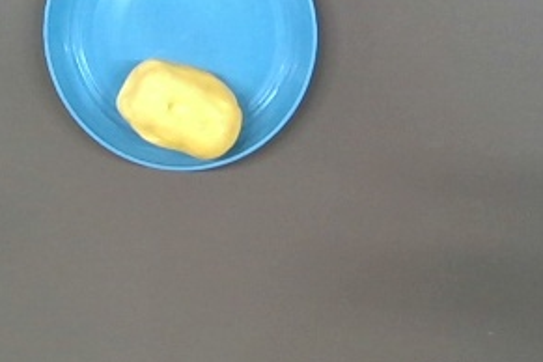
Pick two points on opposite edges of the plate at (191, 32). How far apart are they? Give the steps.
Physical span ≈ 19.7 cm
Opposite edges: (45, 32), (316, 32)
Apparent span = 316 - 45 = 271 px
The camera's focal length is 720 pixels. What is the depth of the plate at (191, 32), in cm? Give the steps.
Distance from the camera = focal length · physical span / apparent span = 720 · 19.7 / 271 = 52.3 cm
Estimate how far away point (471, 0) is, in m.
0.537
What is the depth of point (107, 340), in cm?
59.3
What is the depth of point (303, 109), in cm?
55.4
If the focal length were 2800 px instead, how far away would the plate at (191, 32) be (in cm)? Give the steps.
Distance from the camera = focal length · physical span / apparent span = 2800 · 19.7 / 271 = 203.5 cm
